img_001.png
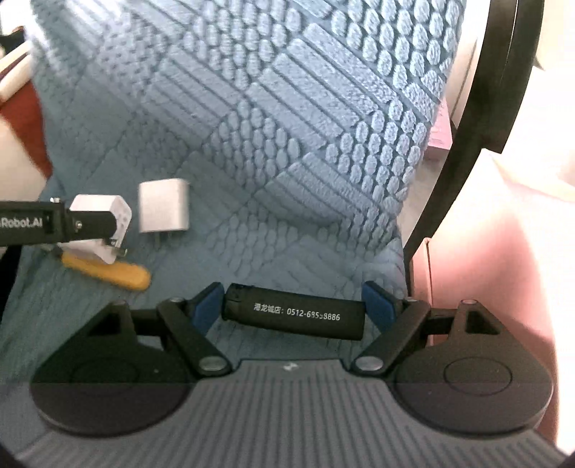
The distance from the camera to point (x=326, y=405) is 4.4 cm.
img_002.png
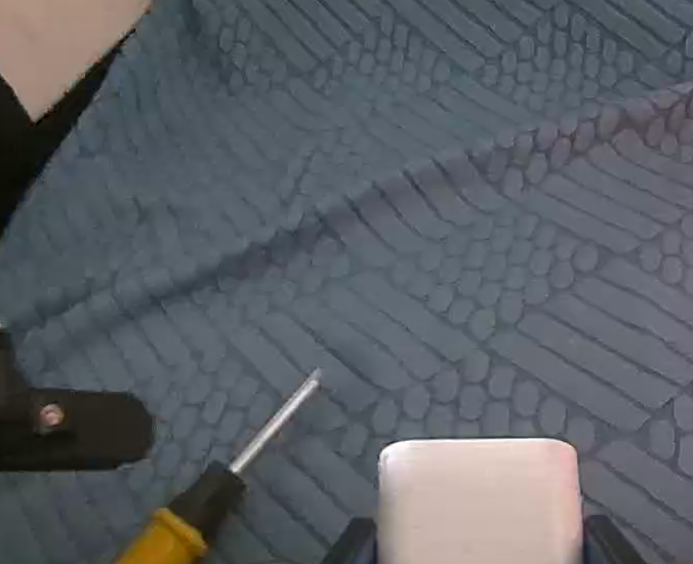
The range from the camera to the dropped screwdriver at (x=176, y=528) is 18.4 cm.
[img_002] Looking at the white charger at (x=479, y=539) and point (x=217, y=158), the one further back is point (x=217, y=158).
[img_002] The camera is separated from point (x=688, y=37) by 34.9 cm.
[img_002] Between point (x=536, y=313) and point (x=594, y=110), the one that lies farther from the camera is point (x=594, y=110).
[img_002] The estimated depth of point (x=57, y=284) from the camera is 32.1 cm.
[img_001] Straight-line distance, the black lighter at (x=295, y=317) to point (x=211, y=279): 9.0 cm.
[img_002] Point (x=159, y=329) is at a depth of 29.2 cm.
